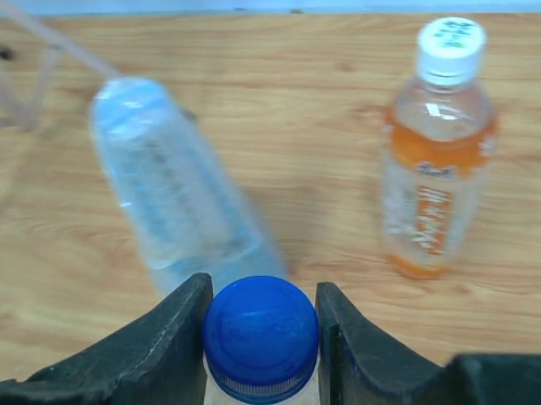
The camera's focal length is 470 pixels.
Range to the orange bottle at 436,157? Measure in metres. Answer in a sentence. The camera is separated from the orange bottle at 436,157 by 0.257 m.
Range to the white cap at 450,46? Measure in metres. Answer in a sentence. The camera is separated from the white cap at 450,46 by 0.221 m.
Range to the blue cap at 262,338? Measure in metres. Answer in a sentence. The camera is separated from the blue cap at 262,338 by 0.118 m.
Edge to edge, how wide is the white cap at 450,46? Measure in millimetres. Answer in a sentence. The width across the white cap at 450,46 works out to 30 mm.
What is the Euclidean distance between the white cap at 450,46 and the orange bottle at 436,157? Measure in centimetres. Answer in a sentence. As the crow flies, the white cap at 450,46 to the orange bottle at 436,157 is 6.0 cm.
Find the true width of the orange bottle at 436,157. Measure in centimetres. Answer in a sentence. Measured across, the orange bottle at 436,157 comes to 5.9 cm.
